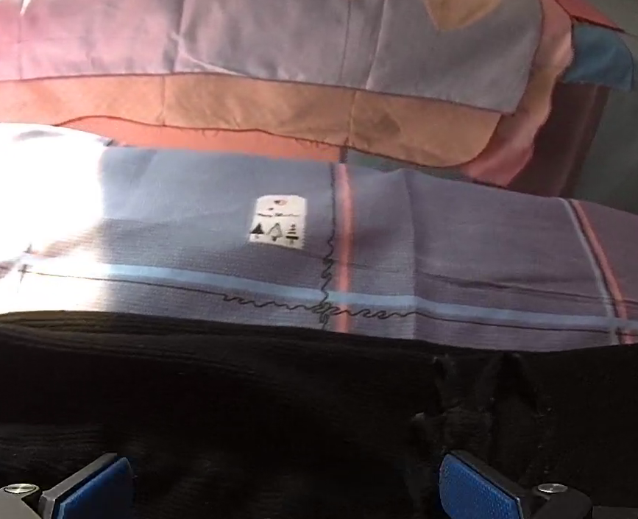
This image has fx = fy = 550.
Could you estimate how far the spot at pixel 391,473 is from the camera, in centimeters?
roughly 20.5 centimeters

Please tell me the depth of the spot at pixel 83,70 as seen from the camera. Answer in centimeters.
roughly 64.3 centimeters

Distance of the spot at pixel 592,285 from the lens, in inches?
roughly 11.5 inches

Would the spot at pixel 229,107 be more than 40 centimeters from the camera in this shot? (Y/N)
Y

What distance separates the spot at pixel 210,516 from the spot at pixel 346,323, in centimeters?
roughly 10.8 centimeters

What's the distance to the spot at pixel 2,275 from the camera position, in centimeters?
roughly 24.0 centimeters

